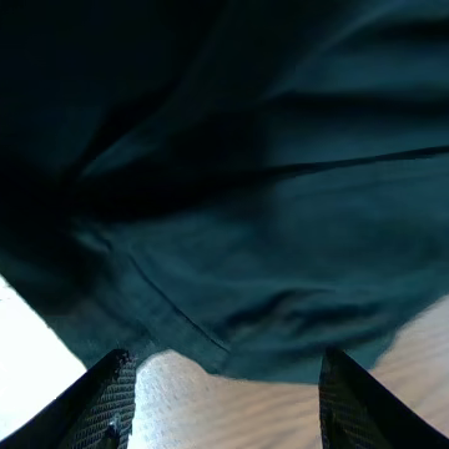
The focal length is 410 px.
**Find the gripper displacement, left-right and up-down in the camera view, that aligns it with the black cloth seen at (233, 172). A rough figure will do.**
right by 5 mm and up by 37 mm

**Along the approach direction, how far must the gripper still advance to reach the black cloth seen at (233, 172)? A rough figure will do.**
approximately 32 mm

